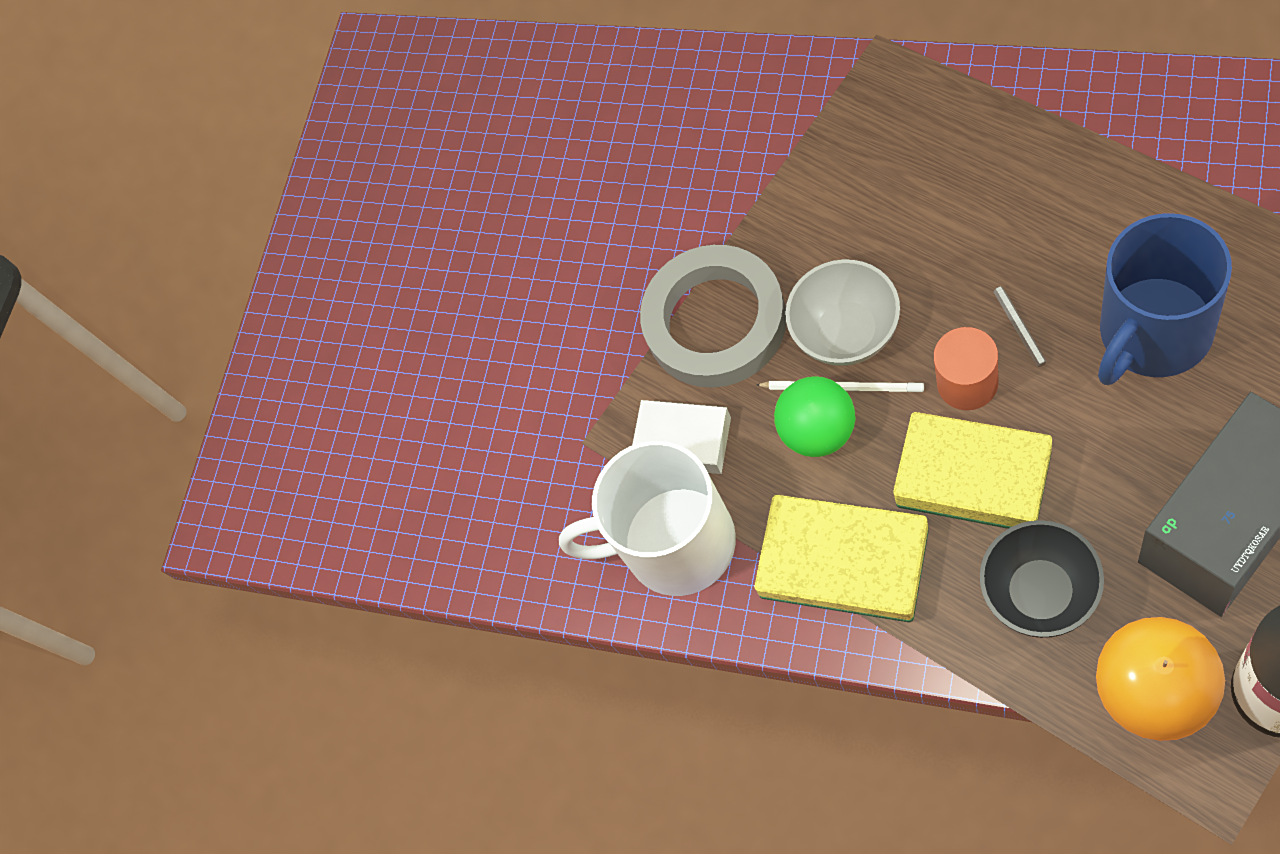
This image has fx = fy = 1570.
> which is deeper the bowl seen at (843, 312) or the spot at (1237, 432)
Reply in plain English.
The bowl seen at (843, 312) is further away.
> which is deeper the box seen at (686, 429) or the spot at (411, 753)
Reply in plain English.
The spot at (411, 753) is further away.
> which is deeper the spot at (930, 696) or the spot at (224, 259)
Reply in plain English.
The spot at (224, 259) is further away.
